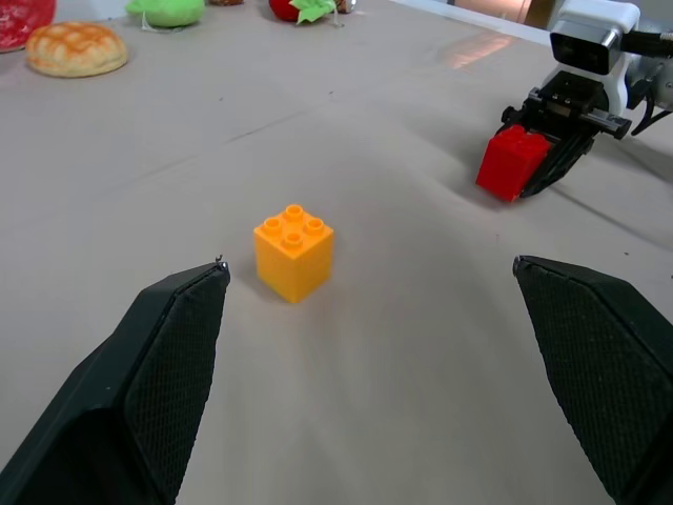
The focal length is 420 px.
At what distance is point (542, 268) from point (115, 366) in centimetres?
8.4

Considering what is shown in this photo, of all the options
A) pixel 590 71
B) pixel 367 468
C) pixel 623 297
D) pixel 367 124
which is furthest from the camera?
pixel 367 124

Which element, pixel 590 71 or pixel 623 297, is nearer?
pixel 623 297

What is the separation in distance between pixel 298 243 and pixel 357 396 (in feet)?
0.260

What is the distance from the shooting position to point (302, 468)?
16.7 cm

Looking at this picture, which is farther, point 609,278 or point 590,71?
point 590,71

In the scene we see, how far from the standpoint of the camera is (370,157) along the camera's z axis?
0.352m

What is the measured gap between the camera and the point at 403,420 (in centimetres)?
18.5

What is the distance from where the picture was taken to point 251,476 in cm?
16.2

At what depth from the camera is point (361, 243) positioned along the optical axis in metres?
0.271

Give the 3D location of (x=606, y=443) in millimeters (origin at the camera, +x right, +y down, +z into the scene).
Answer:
(44, 32, 68)

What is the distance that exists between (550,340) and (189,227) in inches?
9.28

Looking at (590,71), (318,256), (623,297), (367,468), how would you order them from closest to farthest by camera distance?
(623,297) → (367,468) → (318,256) → (590,71)

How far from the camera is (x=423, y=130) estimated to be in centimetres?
39.4

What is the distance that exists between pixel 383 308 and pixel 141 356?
180mm

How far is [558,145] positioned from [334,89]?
0.798 ft

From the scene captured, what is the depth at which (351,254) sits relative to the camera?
26.3 cm

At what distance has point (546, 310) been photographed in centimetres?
8.8

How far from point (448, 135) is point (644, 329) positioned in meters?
0.354

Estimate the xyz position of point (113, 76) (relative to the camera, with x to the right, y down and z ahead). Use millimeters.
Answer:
(-246, -190, 448)

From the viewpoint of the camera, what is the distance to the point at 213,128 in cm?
37.3

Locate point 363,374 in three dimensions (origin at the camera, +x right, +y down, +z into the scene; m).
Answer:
(0.012, 0.060, 0.202)
